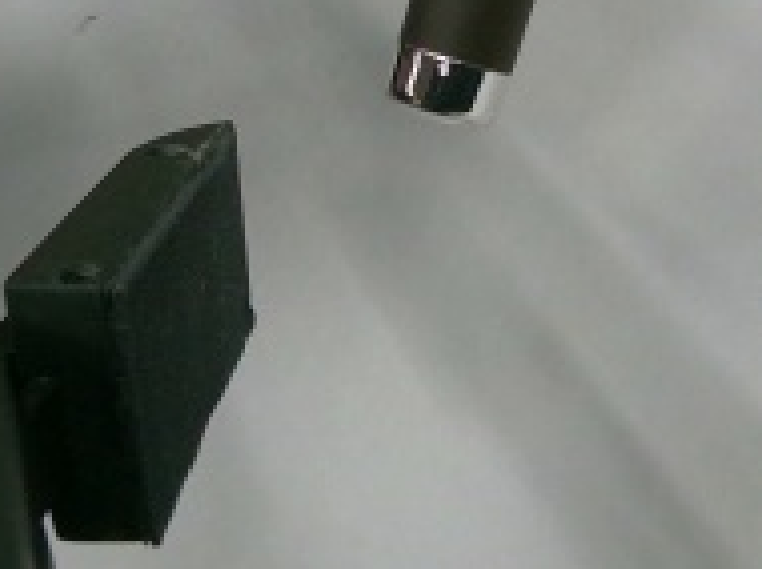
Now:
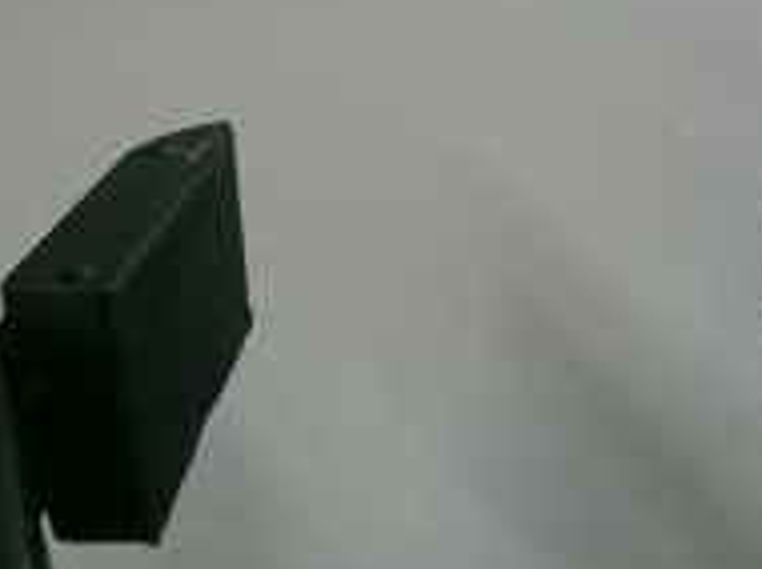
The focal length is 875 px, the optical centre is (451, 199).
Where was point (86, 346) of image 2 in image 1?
on the gripper
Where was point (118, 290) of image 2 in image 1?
on the gripper
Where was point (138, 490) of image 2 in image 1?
on the gripper
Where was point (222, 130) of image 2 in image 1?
on the gripper
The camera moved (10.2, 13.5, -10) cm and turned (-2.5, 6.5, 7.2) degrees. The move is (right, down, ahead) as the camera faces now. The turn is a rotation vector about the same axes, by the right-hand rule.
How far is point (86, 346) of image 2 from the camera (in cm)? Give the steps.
Same point in image 1: it moves with the camera, so can't triangulate
Depth by eye ≈ 7.1 cm
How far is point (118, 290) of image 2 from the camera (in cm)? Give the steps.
Same point in image 1: it moves with the camera, so can't triangulate
Depth by eye ≈ 7.0 cm
